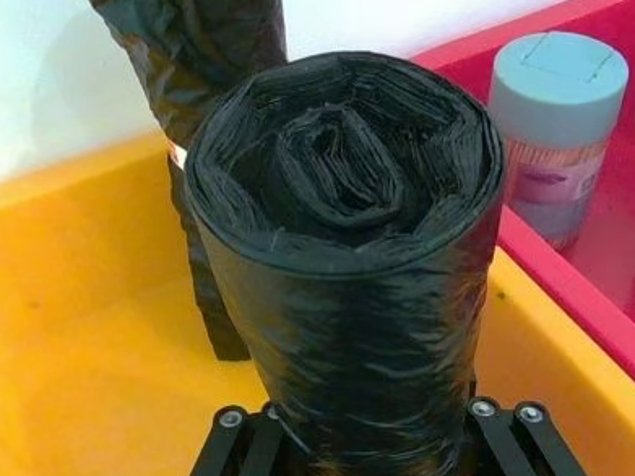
- point (535, 160) vs the bag at pixel (346, 259) farther: point (535, 160)
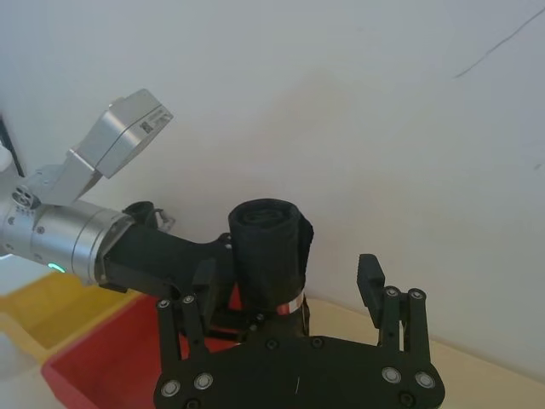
- point (203, 151) vs point (132, 162) farther: point (132, 162)
